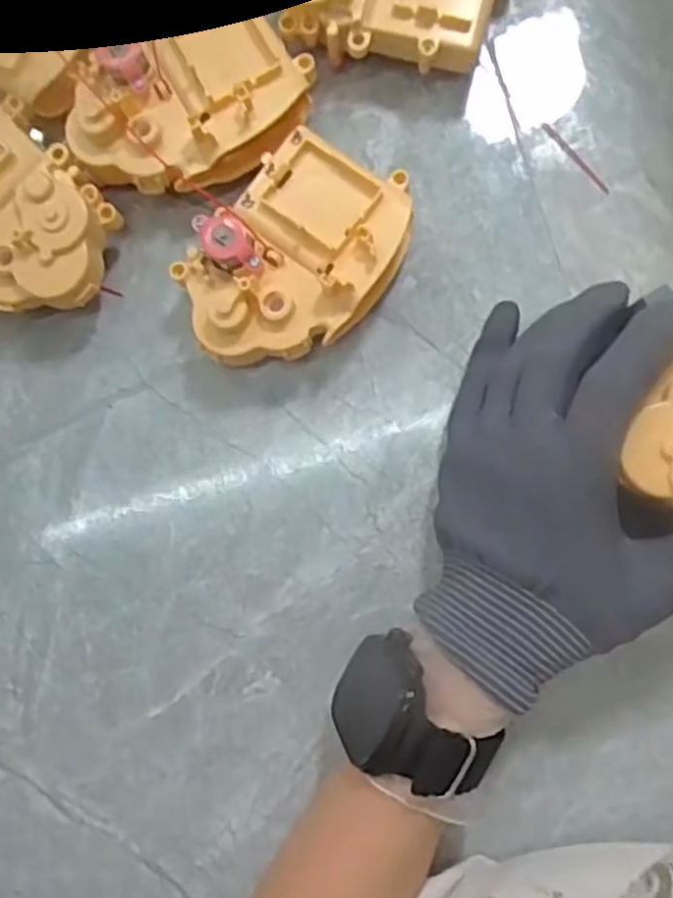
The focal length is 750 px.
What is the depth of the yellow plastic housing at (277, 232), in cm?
31.6
